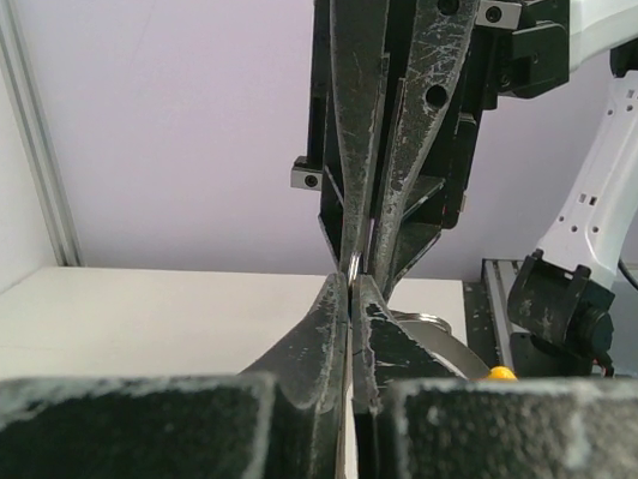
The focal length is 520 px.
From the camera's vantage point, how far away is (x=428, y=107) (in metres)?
0.17

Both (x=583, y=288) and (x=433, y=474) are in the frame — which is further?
(x=583, y=288)

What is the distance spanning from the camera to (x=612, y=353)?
574 mm

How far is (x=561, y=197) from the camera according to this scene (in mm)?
743

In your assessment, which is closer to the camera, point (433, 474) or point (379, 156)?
point (433, 474)

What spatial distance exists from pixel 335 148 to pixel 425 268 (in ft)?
2.15

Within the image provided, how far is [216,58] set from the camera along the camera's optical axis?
767 mm

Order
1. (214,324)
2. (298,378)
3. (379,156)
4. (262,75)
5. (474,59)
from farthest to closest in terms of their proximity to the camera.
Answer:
(262,75) → (214,324) → (474,59) → (379,156) → (298,378)

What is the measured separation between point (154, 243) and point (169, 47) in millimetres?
326

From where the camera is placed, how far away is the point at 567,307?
433 mm

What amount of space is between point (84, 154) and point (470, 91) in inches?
31.62

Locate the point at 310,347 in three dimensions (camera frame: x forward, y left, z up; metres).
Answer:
(0.093, 0.001, -0.019)

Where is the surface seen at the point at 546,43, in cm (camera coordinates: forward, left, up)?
(28.2, -12.9, 11.1)

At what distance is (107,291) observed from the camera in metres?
0.81

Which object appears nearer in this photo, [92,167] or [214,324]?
[214,324]

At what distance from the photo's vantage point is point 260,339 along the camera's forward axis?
0.66m

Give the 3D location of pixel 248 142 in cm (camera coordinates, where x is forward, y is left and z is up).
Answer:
(80.8, 10.7, 15.1)

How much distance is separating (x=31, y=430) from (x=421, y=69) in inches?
6.61

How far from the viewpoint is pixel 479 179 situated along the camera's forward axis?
75.8 cm

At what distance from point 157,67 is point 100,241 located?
0.33m

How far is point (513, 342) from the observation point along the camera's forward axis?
1.931 ft

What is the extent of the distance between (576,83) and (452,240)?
287 mm

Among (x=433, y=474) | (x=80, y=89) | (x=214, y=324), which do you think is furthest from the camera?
(x=80, y=89)
